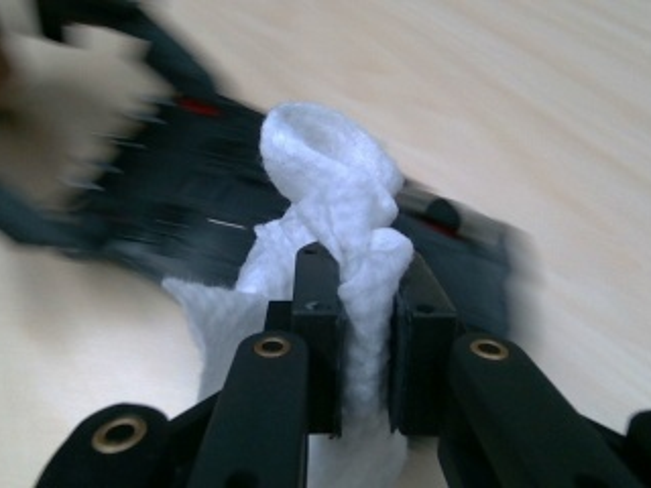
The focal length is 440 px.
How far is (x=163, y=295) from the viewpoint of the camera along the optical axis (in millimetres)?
156

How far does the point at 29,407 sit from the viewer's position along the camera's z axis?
0.448 ft

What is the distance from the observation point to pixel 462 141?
0.187m

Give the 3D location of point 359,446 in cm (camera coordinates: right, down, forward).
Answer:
(0.6, 3.8, 8.4)

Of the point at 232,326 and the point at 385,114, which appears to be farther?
the point at 385,114

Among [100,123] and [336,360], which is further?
[100,123]

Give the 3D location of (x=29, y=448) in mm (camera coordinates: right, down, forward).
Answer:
(-90, 62, 130)

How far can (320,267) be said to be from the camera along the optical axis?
86 mm

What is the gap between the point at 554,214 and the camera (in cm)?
16.4

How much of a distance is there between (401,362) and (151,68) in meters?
0.149

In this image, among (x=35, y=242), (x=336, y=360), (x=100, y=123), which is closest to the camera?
(x=336, y=360)

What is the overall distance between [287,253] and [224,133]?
0.280ft

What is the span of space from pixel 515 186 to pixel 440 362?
0.396 feet

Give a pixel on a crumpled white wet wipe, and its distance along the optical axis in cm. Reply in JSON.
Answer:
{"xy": [338, 226], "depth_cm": 9.0}

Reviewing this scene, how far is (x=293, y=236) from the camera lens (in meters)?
0.096

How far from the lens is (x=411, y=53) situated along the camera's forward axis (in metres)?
0.221

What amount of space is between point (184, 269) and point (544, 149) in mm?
148

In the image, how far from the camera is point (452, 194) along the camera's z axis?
17.2cm
